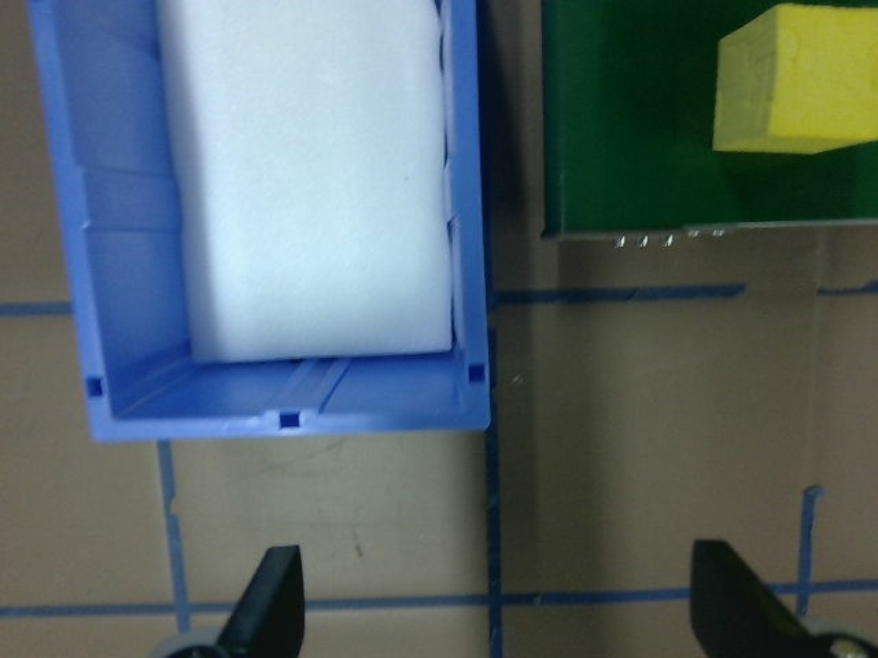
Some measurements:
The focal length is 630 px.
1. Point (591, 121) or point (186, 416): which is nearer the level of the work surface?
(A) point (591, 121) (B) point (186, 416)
(A) point (591, 121)
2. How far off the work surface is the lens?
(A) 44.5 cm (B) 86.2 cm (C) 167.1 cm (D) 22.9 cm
(A) 44.5 cm
